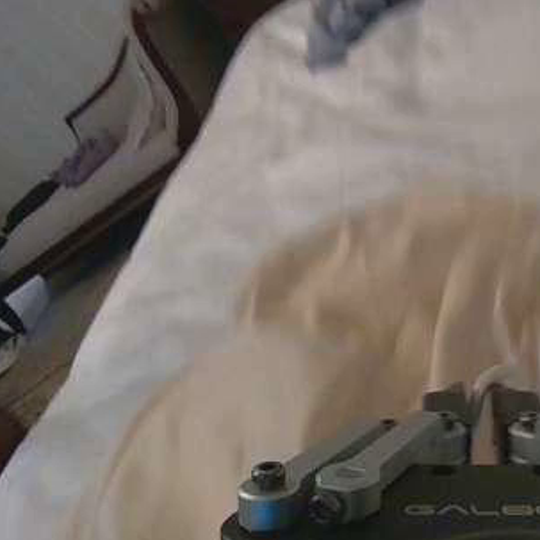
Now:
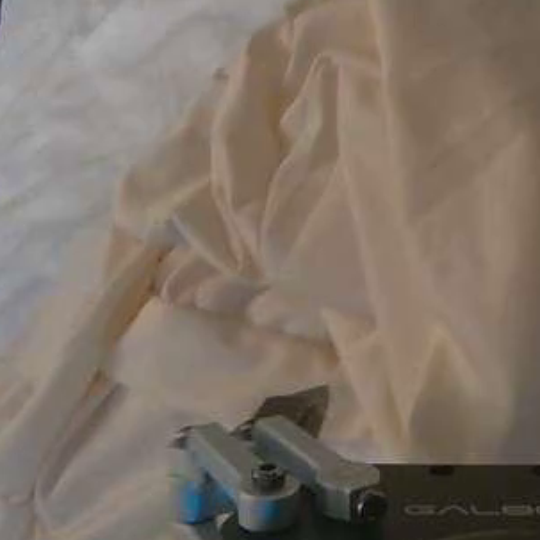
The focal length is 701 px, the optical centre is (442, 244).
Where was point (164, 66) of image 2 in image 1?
[345, 204]
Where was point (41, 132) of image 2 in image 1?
[208, 239]
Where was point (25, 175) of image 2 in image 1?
[181, 274]
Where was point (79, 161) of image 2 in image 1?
[236, 272]
